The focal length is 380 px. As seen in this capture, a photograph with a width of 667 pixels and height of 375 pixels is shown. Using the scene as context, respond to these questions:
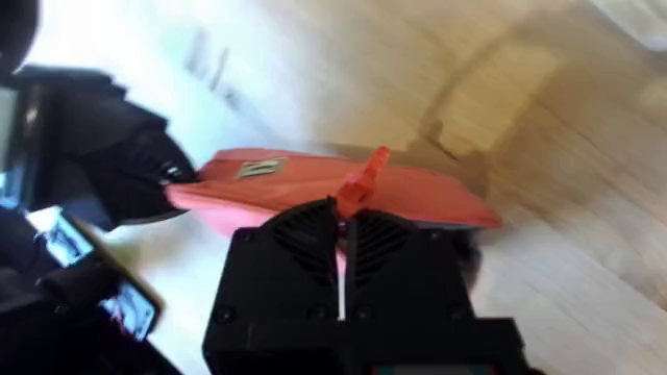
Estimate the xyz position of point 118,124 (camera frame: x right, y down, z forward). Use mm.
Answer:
(-148, -39, 256)

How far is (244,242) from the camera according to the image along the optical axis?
0.144 m

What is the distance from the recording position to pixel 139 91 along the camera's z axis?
1.348 feet

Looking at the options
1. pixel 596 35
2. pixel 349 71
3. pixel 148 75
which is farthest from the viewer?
pixel 148 75

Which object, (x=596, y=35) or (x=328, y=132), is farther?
(x=328, y=132)

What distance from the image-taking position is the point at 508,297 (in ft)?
1.017

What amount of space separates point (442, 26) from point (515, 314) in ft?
0.770

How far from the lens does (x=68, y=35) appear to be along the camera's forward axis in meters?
0.432

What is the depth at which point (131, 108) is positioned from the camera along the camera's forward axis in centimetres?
26.5

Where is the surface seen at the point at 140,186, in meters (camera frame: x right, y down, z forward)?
(-0.140, 0.003, 0.269)

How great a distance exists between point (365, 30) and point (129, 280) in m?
0.437

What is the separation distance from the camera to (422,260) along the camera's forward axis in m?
0.132

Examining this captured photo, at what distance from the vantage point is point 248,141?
14.64 inches

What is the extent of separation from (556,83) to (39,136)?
1.132ft

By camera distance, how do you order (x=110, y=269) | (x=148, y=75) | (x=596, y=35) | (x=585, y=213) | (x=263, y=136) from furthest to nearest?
(x=110, y=269) → (x=148, y=75) → (x=263, y=136) → (x=585, y=213) → (x=596, y=35)

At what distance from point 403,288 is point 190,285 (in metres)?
0.405

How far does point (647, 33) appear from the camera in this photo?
0.225 m

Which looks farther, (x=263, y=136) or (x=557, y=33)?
(x=263, y=136)

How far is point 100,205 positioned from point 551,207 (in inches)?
12.75

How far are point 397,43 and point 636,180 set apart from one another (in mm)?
190

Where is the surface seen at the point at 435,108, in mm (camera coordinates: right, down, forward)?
(75, -57, 294)

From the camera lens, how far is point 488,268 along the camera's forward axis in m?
0.310

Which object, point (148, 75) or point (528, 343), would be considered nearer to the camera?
point (528, 343)
